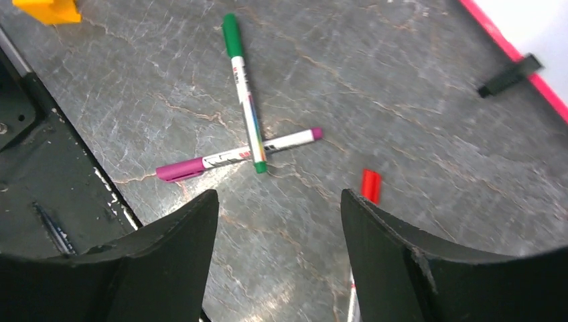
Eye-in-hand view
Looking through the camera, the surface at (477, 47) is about 23.2 cm away.
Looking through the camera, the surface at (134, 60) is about 26.7 cm away.
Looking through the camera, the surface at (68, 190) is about 25.9 cm away.
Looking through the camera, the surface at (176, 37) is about 26.4 cm away.
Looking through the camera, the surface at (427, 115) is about 23.2 cm away.
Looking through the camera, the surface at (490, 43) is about 23.2 cm away.
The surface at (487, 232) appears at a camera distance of 21.9 cm.
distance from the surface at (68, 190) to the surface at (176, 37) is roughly 17.0 cm
